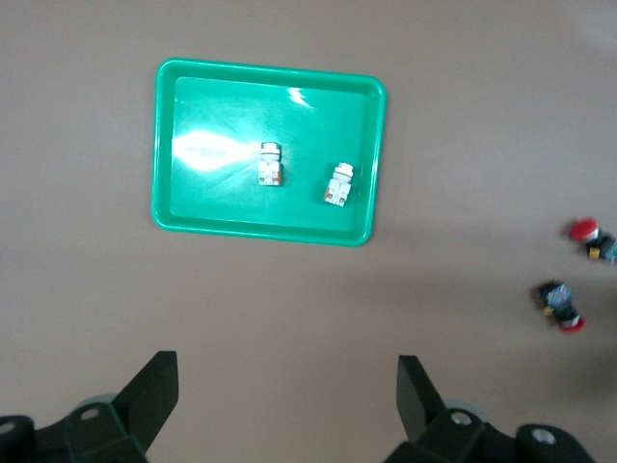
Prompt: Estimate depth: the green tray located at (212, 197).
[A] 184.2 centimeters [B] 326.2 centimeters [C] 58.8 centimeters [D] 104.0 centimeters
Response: C

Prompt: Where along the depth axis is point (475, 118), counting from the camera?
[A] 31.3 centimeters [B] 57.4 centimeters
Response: B

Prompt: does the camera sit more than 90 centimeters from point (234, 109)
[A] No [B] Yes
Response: A

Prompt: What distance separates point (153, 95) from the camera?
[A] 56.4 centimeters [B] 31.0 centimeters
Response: A

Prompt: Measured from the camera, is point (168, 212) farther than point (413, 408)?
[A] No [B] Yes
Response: B

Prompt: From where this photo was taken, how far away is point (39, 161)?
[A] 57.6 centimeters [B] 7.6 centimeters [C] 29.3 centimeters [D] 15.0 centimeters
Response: A

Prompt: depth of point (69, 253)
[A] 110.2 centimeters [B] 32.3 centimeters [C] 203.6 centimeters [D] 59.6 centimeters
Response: D

